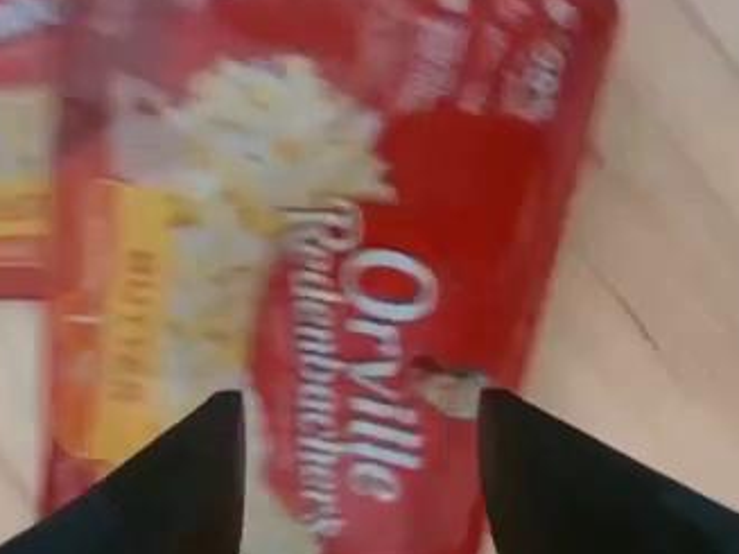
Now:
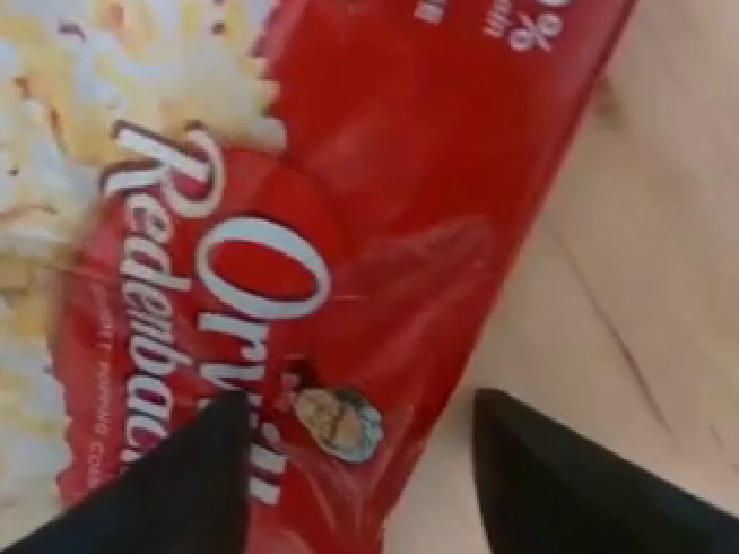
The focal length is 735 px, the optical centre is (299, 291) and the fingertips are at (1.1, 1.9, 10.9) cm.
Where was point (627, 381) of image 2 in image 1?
[645, 345]
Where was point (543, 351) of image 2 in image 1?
[585, 330]
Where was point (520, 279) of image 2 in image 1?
[563, 278]
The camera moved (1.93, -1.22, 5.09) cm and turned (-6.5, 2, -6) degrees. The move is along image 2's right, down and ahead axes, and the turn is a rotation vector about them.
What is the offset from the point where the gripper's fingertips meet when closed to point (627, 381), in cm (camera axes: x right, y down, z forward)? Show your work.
In image 1: (645, 345)
Lens distortion: small
With the camera's turn undone = (645, 345) rotated by (6.5, -2, 6) degrees = (610, 295)
Disparity in y = 295 − 381 = -86 px
Pixels from centre = 295 − 291 = 4 px
Depth = (focal length × move down − pixels from centre × move ahead) / disparity = (735 × (-1.22) − 4 × 5.09) / (-86) = (-896.7 − 20.36) / (-86) = -917.06 / (-86) = 10.7 cm
Right of the camera = (x − centre x) × depth / focal length = (627 − 299) × 10.7 / 735 = 4.8 cm
Down from the camera = (y − centre y) × depth / focal length = (381 − 291) × 10.7 / 735 = 1.3 cm
From the fingertips = (right, down, depth) − fingertips = (4.8, 1.3, 10.7) − (1.1, 1.9, 10.9) = (3.7, -0.6, -0.2) cm
Between the fingers? maybe
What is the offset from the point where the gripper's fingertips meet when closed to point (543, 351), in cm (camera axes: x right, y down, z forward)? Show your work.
In image 1: (585, 330)
Lens distortion: small
With the camera's turn undone = (585, 330) rotated by (6.5, -2, 6) degrees = (554, 275)
Disparity in y = 275 − 351 = -76 px
Pixels from centre = 275 − 291 = -16 px
Depth = (focal length × move down − pixels from centre × move ahead) / disparity = (735 × (-1.22) − (-16) × 5.09) / (-76) = (-896.7 − (-81.44)) / (-76) = -815.26 / (-76) = 10.7 cm
Right of the camera = (x − centre x) × depth / focal length = (543 − 299) × 10.7 / 735 = 3.6 cm
Down from the camera = (y − centre y) × depth / focal length = (351 − 291) × 10.7 / 735 = 0.9 cm
From the fingertips = (right, down, depth) − fingertips = (3.6, 0.9, 10.7) − (1.1, 1.9, 10.9) = (2.5, -1.0, -0.2) cm
Between the fingers? maybe
